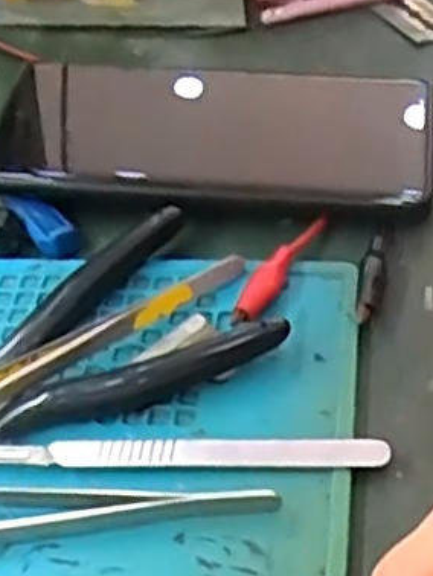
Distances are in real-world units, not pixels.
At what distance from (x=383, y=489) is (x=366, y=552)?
0.065ft

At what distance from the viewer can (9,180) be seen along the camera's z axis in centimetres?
34.8

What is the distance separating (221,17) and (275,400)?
0.700 ft

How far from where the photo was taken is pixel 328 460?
10.21 inches

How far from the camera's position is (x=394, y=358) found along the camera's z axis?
0.949 feet

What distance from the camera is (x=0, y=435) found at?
0.279 m

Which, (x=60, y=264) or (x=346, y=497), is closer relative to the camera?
(x=346, y=497)

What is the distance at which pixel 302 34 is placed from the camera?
0.419 m

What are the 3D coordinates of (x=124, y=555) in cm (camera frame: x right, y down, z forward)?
(-2.5, 7.3, 25.1)

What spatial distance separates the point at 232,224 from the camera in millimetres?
343

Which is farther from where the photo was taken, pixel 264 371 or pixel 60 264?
pixel 60 264

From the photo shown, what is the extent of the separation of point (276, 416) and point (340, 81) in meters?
0.156

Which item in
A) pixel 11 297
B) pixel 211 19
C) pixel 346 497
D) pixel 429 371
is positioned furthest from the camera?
pixel 211 19

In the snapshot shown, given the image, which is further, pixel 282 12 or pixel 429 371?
pixel 282 12

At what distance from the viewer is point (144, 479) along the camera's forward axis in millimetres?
262

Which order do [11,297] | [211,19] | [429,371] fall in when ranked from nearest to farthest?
[429,371], [11,297], [211,19]

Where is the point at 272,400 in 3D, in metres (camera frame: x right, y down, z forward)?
(0.017, 0.034, 0.281)

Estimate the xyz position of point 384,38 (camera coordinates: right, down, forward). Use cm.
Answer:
(7.3, -10.7, 41.1)

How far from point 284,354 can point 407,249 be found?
0.063m

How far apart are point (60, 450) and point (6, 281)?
8.3 cm

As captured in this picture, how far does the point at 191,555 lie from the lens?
0.248 meters

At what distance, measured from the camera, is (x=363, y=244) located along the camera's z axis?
1.049 ft
